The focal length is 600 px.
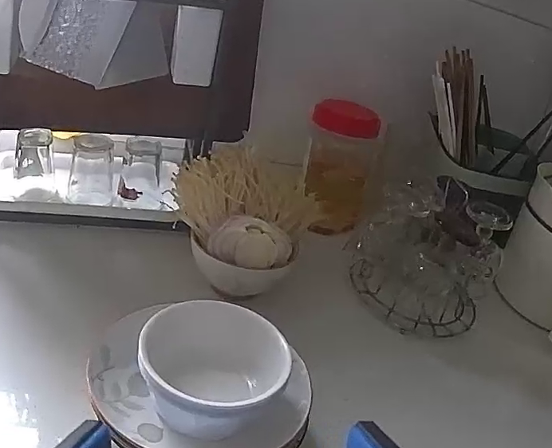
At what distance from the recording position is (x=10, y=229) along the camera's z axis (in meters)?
0.682

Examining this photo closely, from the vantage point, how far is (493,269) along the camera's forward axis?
0.706 m

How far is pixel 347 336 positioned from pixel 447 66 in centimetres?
38.1

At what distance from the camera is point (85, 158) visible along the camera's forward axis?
0.736 m

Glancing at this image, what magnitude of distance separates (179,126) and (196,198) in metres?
0.122

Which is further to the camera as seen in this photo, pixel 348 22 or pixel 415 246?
pixel 348 22

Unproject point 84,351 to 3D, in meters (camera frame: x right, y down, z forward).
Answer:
(-0.181, 0.119, 0.541)

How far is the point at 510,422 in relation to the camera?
1.915 feet

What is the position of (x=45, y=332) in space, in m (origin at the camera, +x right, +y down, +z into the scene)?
(-0.225, 0.103, 0.548)

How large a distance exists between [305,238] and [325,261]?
60 millimetres

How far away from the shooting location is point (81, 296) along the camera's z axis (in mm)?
609

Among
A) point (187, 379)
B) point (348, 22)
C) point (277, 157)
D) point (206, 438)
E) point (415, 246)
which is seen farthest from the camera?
point (277, 157)

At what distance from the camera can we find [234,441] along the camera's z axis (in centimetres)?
42.8

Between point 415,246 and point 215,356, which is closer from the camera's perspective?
point 215,356

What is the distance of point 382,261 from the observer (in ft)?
2.209

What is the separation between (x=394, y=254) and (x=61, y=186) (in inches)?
17.03

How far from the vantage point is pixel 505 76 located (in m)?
0.857
